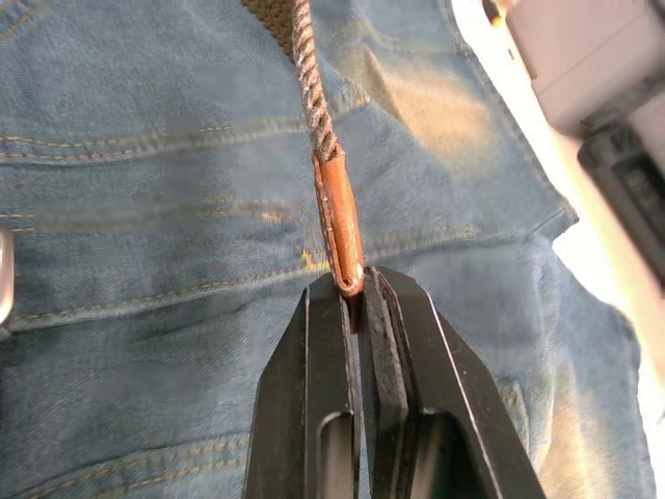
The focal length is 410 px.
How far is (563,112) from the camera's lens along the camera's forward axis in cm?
46.1

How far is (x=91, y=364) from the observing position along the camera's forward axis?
136 millimetres

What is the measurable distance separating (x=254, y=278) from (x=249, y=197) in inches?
1.70

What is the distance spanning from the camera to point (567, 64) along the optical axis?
0.461 metres

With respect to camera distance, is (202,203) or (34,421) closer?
(34,421)

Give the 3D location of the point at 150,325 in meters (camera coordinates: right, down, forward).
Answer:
(-0.068, 0.029, 0.151)

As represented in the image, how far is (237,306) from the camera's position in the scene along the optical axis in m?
0.172

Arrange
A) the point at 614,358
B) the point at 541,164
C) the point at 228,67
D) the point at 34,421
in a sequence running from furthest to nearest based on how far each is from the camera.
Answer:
1. the point at 541,164
2. the point at 614,358
3. the point at 228,67
4. the point at 34,421

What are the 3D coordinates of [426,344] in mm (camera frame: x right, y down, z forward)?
(16, 17, 69)

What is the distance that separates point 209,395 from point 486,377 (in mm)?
117

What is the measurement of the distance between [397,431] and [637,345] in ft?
1.239

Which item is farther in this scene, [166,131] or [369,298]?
[166,131]

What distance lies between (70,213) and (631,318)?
453 millimetres

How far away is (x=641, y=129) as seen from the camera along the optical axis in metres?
0.465

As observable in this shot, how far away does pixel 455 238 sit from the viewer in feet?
0.831

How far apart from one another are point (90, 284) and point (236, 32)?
174 mm

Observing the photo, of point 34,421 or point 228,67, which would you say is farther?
point 228,67

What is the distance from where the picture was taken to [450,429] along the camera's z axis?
58 millimetres

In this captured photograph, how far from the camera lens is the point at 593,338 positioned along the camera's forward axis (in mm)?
324

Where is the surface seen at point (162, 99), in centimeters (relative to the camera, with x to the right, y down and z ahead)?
(-8.3, -7.2, 19.8)

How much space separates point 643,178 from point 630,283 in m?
0.130

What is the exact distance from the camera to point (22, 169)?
6.00 inches

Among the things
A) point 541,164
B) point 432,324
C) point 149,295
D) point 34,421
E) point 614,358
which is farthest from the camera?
point 541,164
